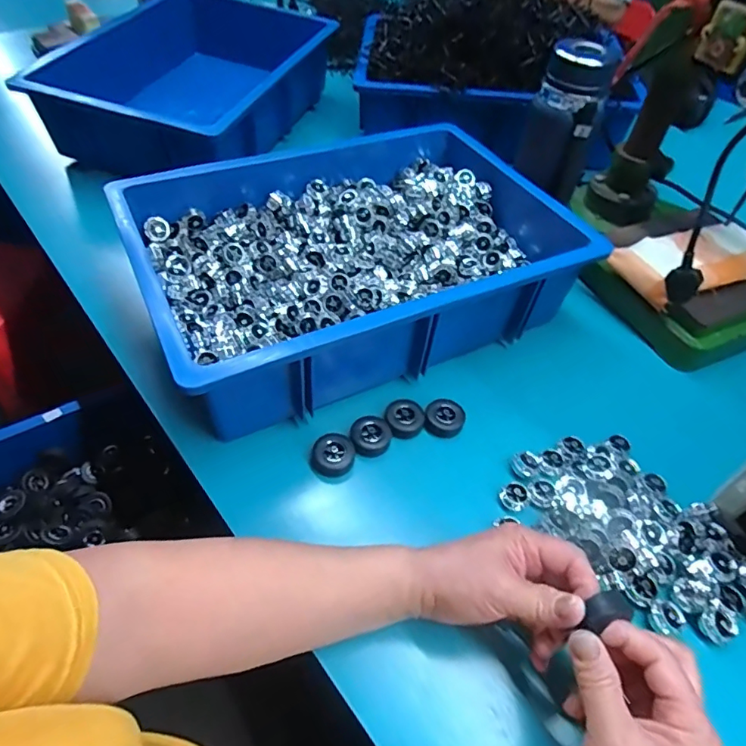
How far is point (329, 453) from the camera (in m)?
0.441
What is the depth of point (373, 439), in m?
0.457
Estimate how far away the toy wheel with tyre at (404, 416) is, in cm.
48.0
